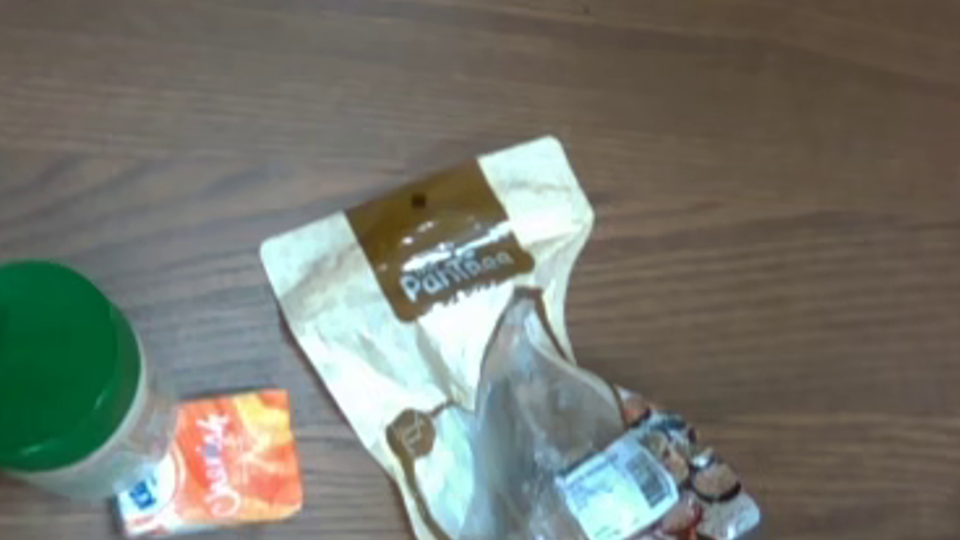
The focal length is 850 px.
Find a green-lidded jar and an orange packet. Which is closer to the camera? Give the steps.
Green-lidded jar: at (45, 400), depth ≈ 26.5 cm
Orange packet: at (225, 481), depth ≈ 34.3 cm
Compare the depths: 26.5 < 34.3
Answer: green-lidded jar
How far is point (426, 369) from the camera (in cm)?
40.3
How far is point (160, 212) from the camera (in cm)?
37.4
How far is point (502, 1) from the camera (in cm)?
43.9
